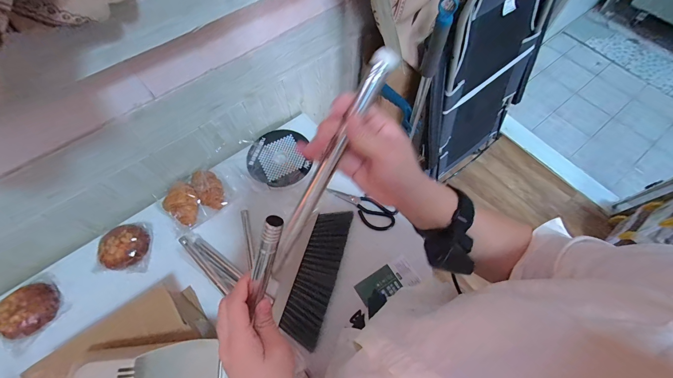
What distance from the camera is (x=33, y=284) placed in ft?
1.969

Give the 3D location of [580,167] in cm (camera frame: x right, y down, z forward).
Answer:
(134.1, -12.1, 155.0)

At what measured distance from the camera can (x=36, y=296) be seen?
0.590 meters

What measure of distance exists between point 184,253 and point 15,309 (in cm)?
32.8

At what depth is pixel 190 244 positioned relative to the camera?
2.118 ft

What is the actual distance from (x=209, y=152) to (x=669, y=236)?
62.11 inches

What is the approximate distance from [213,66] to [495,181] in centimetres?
143.8

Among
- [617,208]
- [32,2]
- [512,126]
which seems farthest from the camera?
[512,126]

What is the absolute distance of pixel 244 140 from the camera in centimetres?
76.9

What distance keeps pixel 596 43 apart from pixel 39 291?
9.816 feet

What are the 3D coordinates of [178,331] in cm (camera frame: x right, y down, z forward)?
(-28.1, 25.4, 50.4)

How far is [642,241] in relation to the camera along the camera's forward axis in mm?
1073

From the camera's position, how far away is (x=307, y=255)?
64.1 cm

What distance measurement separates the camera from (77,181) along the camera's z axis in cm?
57.7

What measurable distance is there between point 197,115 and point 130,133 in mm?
134

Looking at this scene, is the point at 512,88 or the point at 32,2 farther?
the point at 512,88

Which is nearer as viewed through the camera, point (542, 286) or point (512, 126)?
point (542, 286)

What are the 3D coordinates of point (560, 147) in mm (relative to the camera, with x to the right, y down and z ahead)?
(1283, -238, 1622)

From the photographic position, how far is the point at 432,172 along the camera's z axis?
1.064 metres

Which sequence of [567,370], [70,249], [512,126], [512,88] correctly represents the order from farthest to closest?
[512,126]
[512,88]
[70,249]
[567,370]

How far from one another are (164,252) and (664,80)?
286.0 cm

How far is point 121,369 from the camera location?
1.367ft

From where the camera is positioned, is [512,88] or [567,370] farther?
[512,88]
